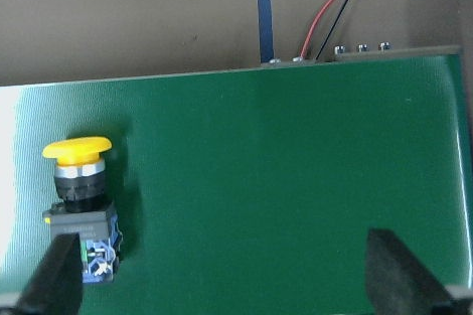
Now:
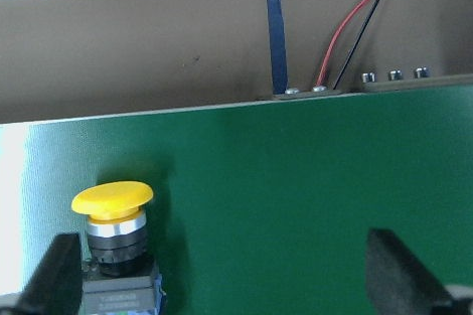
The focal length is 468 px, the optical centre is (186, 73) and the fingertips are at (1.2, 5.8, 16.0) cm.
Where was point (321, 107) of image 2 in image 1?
[297, 74]
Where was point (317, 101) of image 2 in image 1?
[294, 69]
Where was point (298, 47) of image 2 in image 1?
[283, 29]
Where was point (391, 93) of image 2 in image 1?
[359, 61]
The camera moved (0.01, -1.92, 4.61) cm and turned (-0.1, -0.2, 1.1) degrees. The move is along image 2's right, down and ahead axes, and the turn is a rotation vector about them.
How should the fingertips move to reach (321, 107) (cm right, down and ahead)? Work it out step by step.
Match in image 1: (297, 74)
Lens distortion: small
With the camera's turn undone = (297, 74) rotated by (0.1, 0.2, -1.1) degrees = (299, 71)
Disparity in y = 71 - 107 = -36 px
Pixels from centre = 71 - 73 = -2 px
Depth = (focal length * move down - pixels from centre * move ahead) / disparity = (468 * (-1.92) - (-2) * 4.61) / (-36) = (-898.56 - (-9.22)) / (-36) = -889.34 / (-36) = 24.7 cm
Right of the camera = (x - centre x) * depth / focal length = (321 - 186) * 24.7 / 468 = 7.1 cm
Down from the camera = (y - centre y) * depth / focal length = (107 - 73) * 24.7 / 468 = 1.8 cm
From the fingertips = (right, down, depth) - fingertips = (7.1, 1.8, 24.7) - (1.2, 5.8, 16.0) = (5.9, -4.0, 8.7) cm
Between the fingers? no
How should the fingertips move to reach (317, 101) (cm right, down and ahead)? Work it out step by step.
Match in image 1: (294, 69)
Lens distortion: small
With the camera's turn undone = (294, 69) rotated by (0.1, 0.2, -1.1) degrees = (296, 66)
Disparity in y = 66 - 101 = -35 px
Pixels from centre = 66 - 73 = -7 px
Depth = (focal length * move down - pixels from centre * move ahead) / disparity = (468 * (-1.92) - (-7) * 4.61) / (-35) = (-898.56 - (-32.27)) / (-35) = -866.29 / (-35) = 24.8 cm
Right of the camera = (x - centre x) * depth / focal length = (317 - 186) * 24.8 / 468 = 6.9 cm
Down from the camera = (y - centre y) * depth / focal length = (101 - 73) * 24.8 / 468 = 1.5 cm
From the fingertips = (right, down, depth) - fingertips = (6.9, 1.5, 24.8) - (1.2, 5.8, 16.0) = (5.7, -4.3, 8.8) cm
Between the fingers? no
